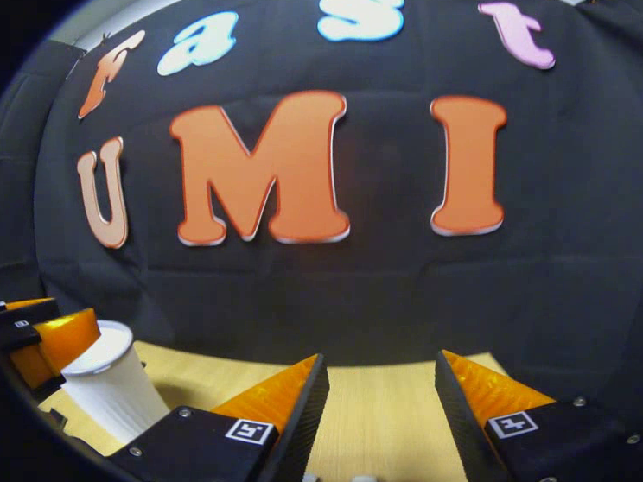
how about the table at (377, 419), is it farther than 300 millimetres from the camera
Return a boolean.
True
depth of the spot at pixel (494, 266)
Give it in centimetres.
Around 50.4 centimetres
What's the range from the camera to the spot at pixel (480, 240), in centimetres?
Around 48.7 centimetres
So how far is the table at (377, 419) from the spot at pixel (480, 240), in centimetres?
Around 46.0 centimetres
